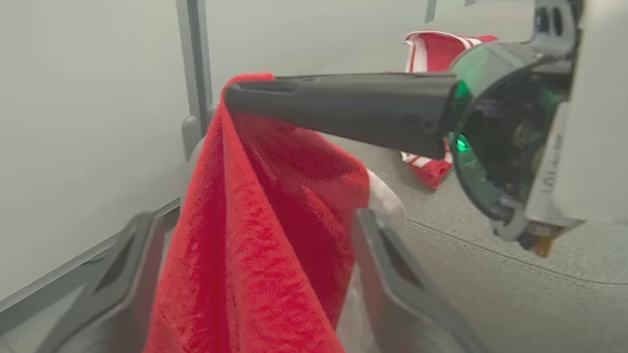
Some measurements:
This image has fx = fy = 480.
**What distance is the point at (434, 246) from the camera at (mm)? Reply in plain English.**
It's 451 mm away.

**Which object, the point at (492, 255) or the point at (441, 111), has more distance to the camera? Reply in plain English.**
The point at (492, 255) is deeper.

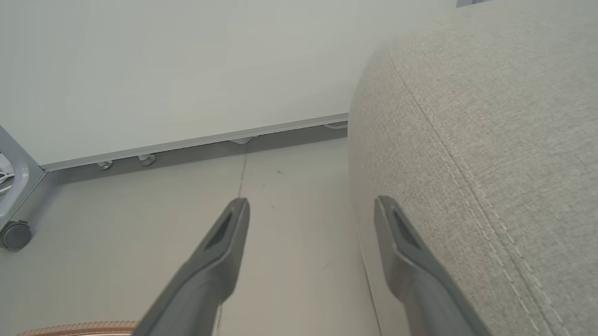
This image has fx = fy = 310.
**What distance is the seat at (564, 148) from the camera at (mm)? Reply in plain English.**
It's 136 mm away.

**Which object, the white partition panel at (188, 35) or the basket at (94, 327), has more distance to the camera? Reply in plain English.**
The white partition panel is deeper.

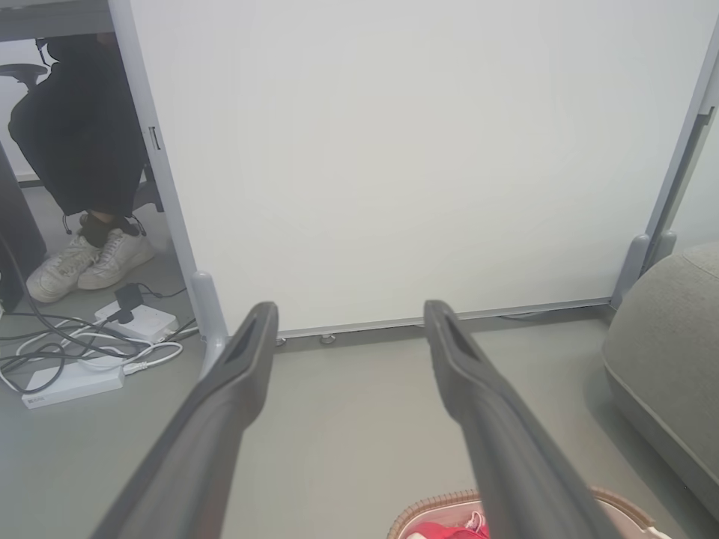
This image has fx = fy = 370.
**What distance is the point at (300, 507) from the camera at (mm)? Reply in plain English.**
It's 539 mm away.

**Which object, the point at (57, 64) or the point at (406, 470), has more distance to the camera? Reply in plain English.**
The point at (57, 64) is deeper.

